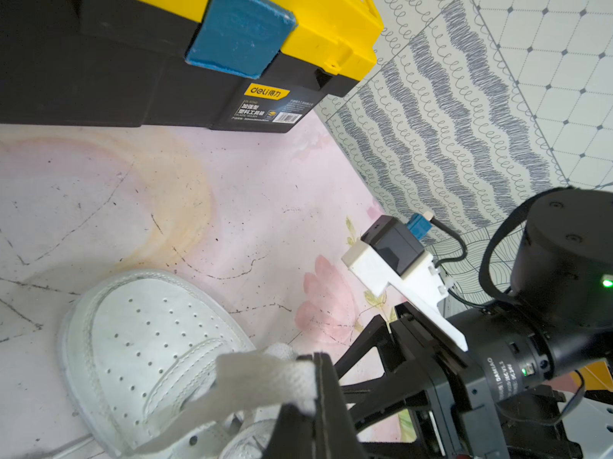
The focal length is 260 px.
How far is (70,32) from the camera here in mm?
138

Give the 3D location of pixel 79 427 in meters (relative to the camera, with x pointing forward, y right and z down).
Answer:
(0.161, -0.136, 0.112)

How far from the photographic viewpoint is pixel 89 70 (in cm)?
16.6

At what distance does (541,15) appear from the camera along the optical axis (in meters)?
0.33

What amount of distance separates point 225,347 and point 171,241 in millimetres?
108

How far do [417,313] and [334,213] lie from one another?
0.22 m

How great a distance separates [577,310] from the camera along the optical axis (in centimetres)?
14.6

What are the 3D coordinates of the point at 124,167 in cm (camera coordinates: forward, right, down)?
(22.5, -15.7, -5.0)

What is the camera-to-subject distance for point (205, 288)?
237 millimetres

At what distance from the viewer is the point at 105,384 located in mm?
141

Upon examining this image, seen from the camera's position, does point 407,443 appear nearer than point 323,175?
Yes

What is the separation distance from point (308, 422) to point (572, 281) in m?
0.16

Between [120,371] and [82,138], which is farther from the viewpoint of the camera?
[82,138]

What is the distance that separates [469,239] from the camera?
21.48 inches

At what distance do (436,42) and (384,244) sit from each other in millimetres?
404

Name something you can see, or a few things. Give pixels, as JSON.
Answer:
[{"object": "flat lace", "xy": [256, 378]}]

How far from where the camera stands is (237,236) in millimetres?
276

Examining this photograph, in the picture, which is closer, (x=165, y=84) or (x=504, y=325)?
(x=504, y=325)
